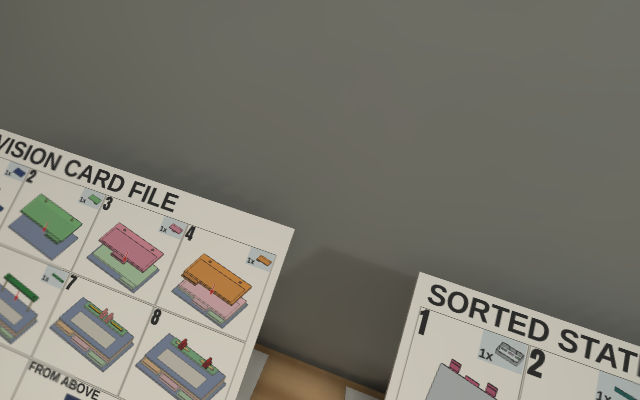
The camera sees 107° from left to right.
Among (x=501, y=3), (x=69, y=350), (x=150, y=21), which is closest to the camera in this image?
(x=501, y=3)

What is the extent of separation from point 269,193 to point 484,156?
0.244 m

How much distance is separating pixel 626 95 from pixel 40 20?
62.6 centimetres

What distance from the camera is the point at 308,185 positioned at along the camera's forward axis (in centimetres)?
29.4

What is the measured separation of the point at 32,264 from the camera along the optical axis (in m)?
0.256

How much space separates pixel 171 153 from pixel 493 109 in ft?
1.231

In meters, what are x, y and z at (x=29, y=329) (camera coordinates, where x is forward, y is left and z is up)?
(0.245, 0.297, -0.132)

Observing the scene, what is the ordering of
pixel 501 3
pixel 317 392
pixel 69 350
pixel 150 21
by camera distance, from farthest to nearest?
pixel 317 392 > pixel 150 21 > pixel 69 350 > pixel 501 3

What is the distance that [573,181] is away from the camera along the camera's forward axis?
235 mm

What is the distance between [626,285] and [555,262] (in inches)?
2.88

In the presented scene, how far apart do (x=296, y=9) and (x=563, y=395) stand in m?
0.430

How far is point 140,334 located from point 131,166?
22.6 cm

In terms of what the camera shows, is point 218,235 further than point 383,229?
No

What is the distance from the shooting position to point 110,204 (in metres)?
0.261

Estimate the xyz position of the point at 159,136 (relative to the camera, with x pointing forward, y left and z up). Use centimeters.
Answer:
(31.4, 21.1, 8.3)

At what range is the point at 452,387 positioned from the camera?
216 millimetres

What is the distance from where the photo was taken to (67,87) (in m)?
0.318

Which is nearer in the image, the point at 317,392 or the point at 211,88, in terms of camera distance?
the point at 211,88

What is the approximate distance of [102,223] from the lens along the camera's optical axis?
25.8 cm

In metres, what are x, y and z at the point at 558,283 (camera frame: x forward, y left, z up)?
(0.271, -0.270, -0.094)

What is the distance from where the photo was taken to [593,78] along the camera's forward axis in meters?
0.206

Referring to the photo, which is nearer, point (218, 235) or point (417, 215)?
point (218, 235)

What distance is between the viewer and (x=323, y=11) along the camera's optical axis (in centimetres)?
23.1
